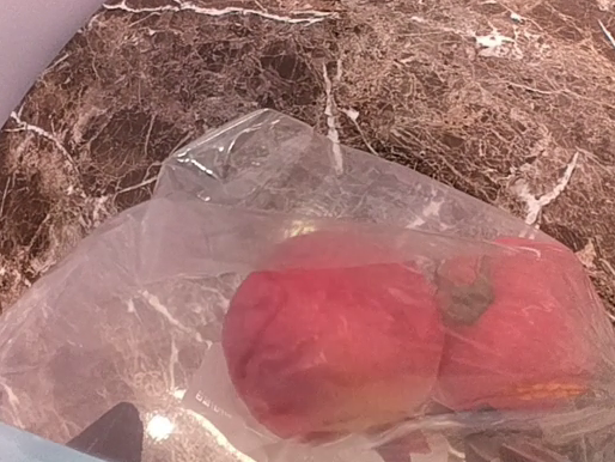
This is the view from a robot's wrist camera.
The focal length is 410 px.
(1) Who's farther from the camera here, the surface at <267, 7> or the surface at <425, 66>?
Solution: The surface at <267, 7>, by depth.
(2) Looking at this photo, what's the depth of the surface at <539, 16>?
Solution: 235 mm.
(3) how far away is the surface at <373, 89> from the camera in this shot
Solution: Maybe 249 mm.
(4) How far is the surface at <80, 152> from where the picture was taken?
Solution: Depth: 306 mm.
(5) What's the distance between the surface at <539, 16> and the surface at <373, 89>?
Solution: Approximately 140 mm.
